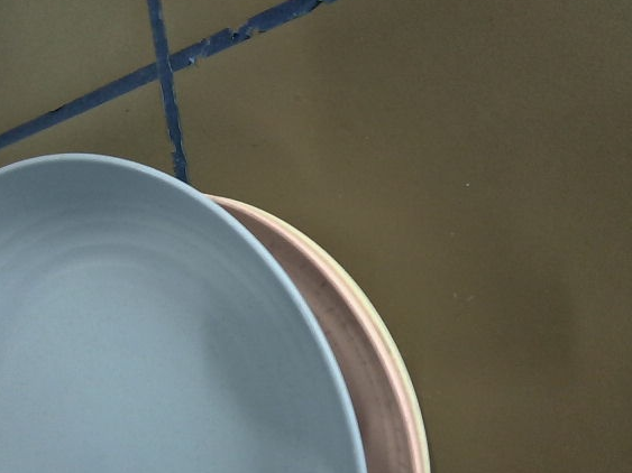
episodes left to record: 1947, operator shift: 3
Q: How far back from the lens is the pink plate at pixel (353, 335)? [centimeters] Round it. Number only.
A: 20
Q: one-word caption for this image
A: Tableware
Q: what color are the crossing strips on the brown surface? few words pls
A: Dark blue
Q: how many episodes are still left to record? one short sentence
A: There are 1947 episodes left to record.
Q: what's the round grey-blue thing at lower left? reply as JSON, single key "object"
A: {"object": "plate"}
Q: Length of the straight line joining the blue plate at pixel (128, 348) and the pink plate at pixel (353, 335)? [centimeters] Round it. Number only.
A: 10
